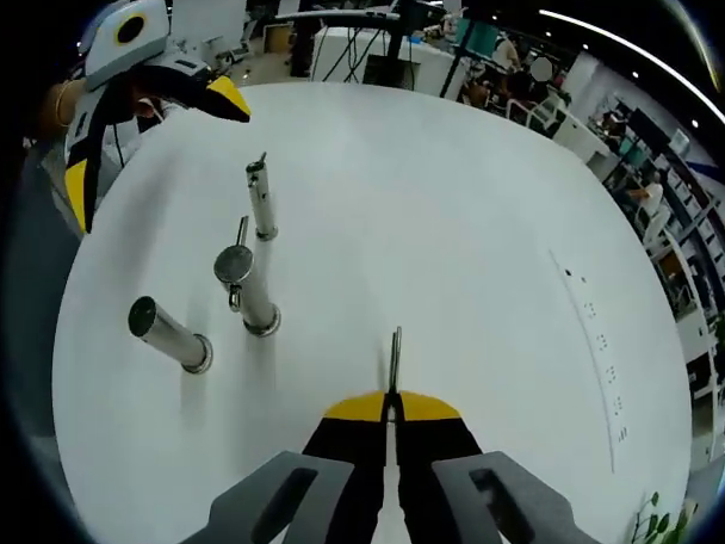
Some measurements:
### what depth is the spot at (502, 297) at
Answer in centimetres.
Estimated at 19.2 centimeters.

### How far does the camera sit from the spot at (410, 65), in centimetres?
Approximately 135.3 centimeters.

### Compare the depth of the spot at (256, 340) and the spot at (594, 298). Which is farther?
The spot at (594, 298).

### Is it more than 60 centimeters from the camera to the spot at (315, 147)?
no

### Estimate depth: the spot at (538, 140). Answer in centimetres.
Roughly 49.1 centimeters.

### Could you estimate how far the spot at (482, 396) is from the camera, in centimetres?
Roughly 14.5 centimeters from the viewpoint.

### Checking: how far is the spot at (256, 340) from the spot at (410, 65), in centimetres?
Somewhere around 201.1 centimeters.

